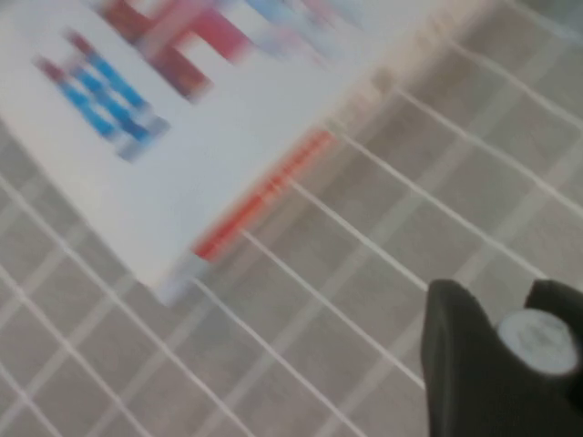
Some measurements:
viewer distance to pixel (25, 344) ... 34.0 centimeters
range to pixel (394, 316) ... 28.9 centimeters
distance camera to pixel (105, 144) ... 33.1 centimeters
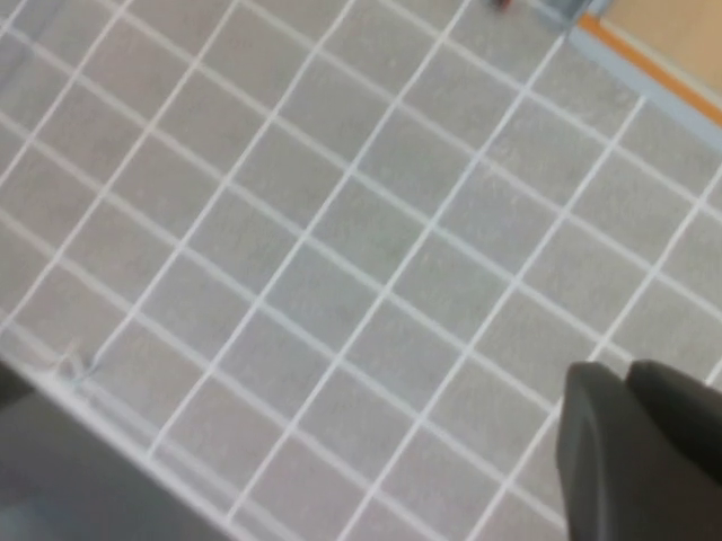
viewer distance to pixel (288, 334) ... 33.1 centimeters
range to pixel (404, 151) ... 33.3 centimeters
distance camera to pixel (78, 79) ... 35.0 centimeters
